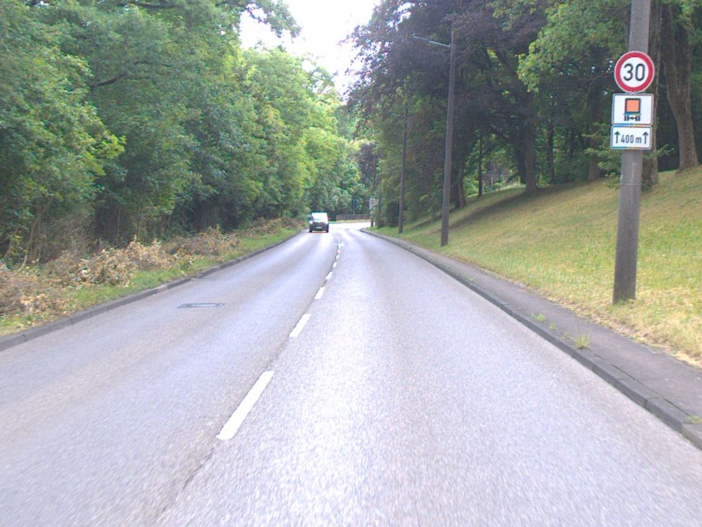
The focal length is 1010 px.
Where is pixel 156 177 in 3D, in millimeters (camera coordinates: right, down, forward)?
(-6033, -2550, 31609)

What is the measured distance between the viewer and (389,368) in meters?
10.4

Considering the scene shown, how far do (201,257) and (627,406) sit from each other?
76.2ft

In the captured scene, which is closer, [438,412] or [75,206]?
[438,412]

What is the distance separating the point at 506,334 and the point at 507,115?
155ft

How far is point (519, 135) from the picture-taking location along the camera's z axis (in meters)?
62.0

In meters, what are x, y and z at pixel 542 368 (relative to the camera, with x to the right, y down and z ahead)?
(1.98, 1.03, 10.33)

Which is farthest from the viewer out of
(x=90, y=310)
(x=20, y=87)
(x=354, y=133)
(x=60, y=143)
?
(x=354, y=133)

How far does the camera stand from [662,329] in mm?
12362

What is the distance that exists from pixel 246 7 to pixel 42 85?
79.8 feet

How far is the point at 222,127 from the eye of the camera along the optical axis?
44.3m

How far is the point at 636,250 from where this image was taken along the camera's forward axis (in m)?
22.1

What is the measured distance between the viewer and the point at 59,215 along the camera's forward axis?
87.3ft

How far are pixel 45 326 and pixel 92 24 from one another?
14908mm

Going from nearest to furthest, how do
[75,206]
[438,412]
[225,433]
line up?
[225,433], [438,412], [75,206]

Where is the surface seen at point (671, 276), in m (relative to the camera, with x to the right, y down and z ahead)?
(5.40, 0.22, 16.72)

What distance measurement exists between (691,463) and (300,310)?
10927mm

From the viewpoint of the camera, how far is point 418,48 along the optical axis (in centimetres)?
5504

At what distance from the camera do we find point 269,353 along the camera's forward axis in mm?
11564

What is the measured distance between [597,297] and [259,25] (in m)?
28.4

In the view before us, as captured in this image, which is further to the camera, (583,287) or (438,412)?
(583,287)

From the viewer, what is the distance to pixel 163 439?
709 centimetres
